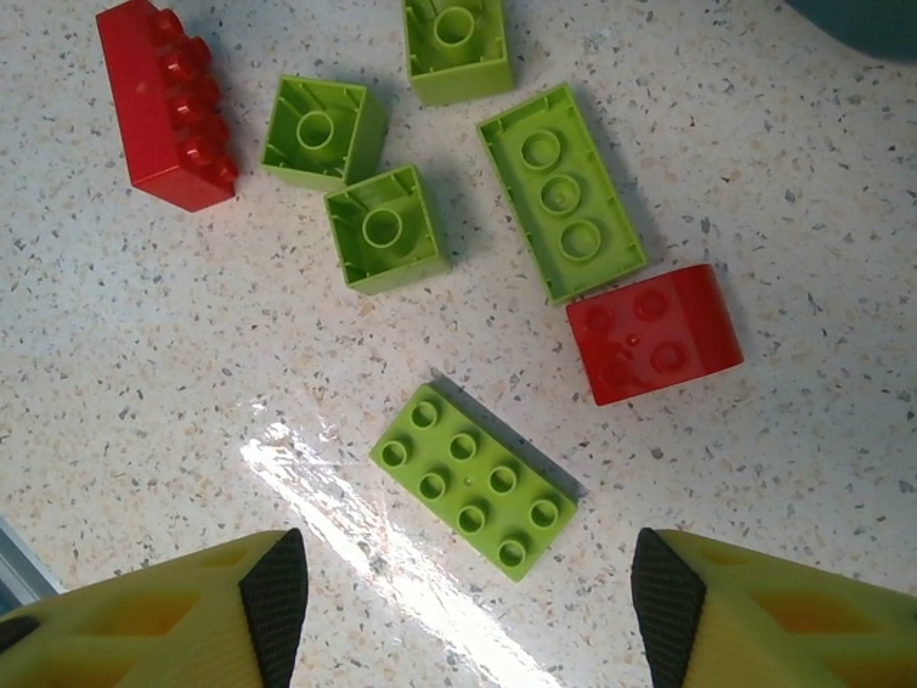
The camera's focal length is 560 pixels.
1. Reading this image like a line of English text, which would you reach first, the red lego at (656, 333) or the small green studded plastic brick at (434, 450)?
the small green studded plastic brick
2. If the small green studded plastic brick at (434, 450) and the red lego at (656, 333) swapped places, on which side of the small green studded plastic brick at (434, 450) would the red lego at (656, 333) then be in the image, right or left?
left
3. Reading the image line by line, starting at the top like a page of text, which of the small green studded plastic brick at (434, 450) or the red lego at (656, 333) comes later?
the small green studded plastic brick
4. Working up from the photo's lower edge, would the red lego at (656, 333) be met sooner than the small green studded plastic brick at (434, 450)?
no
